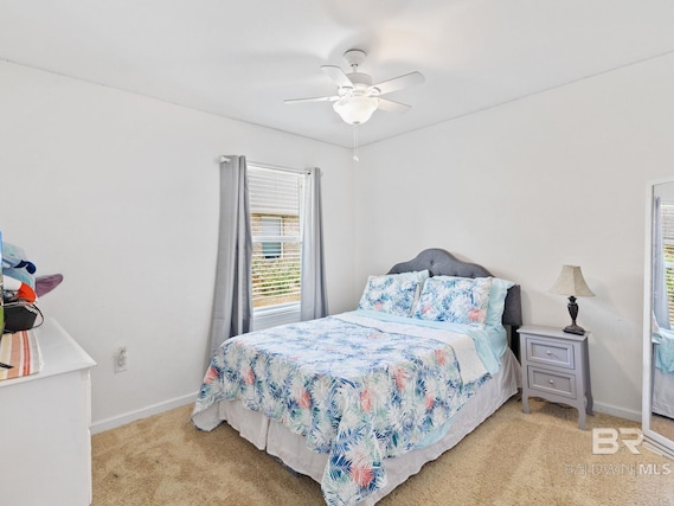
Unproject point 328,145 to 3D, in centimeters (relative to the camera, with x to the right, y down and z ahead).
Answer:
(-10, -123, 424)

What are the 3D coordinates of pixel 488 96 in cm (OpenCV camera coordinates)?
(123, -127, 304)

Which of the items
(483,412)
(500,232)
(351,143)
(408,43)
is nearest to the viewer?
(408,43)

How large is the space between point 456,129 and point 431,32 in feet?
5.11

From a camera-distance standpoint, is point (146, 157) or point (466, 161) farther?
point (466, 161)

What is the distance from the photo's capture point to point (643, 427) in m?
2.42

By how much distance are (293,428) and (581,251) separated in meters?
2.43

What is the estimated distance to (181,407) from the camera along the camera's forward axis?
302cm

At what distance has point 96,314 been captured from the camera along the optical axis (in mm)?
2615

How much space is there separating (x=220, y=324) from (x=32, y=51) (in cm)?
223

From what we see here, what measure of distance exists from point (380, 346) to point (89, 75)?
8.80 ft

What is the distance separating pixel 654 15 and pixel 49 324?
3.68 metres

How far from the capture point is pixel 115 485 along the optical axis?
2.01 m

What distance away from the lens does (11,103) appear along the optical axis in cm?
230

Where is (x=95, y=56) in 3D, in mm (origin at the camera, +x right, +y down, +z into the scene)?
(-1486, -1208, 2259)

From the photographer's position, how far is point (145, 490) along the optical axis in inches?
77.7

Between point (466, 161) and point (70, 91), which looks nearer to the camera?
point (70, 91)

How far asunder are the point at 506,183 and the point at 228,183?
7.96 ft

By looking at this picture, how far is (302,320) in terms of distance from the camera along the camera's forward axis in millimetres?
3851

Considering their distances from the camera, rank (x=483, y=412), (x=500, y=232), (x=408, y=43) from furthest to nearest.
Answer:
(x=500, y=232) → (x=483, y=412) → (x=408, y=43)

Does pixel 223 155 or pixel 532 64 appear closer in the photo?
pixel 532 64

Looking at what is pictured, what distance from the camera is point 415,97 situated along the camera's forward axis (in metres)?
3.04

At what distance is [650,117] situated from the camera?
252 centimetres
